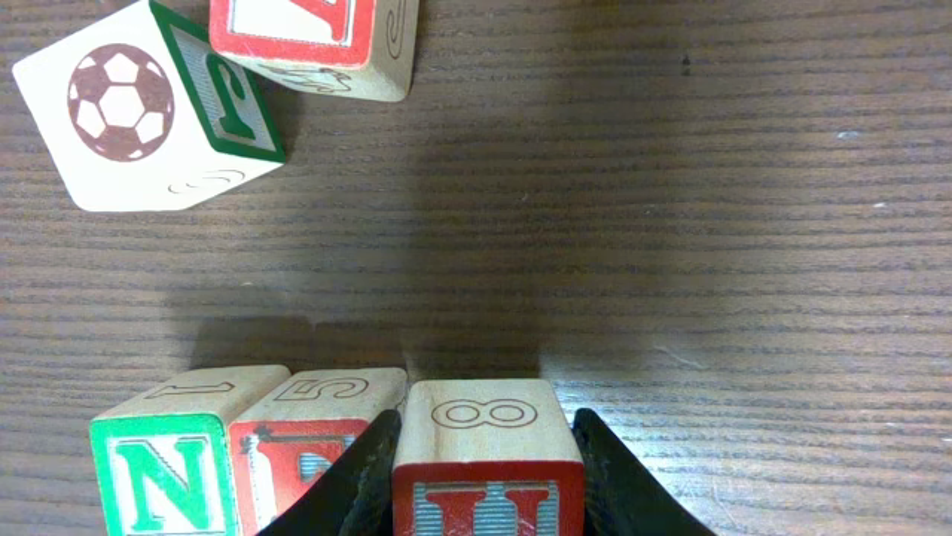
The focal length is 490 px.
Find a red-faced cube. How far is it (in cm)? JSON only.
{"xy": [314, 445], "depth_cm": 9.4}
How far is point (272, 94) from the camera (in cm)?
11.6
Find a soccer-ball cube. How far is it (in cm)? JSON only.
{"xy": [143, 103], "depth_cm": 8.8}
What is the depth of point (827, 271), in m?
0.110
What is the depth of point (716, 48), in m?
0.106
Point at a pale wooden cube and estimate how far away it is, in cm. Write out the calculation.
Location: (485, 432)
Edges: (394, 457), (580, 457)
Size in the image = 580 − 394 = 186 px
Actual size ≈ 2.9 cm
Depth = focal length × actual size / size in the image = 490 × 2.9 / 186 = 7.6 cm
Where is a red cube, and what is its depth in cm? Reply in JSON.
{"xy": [313, 36], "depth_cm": 8.4}
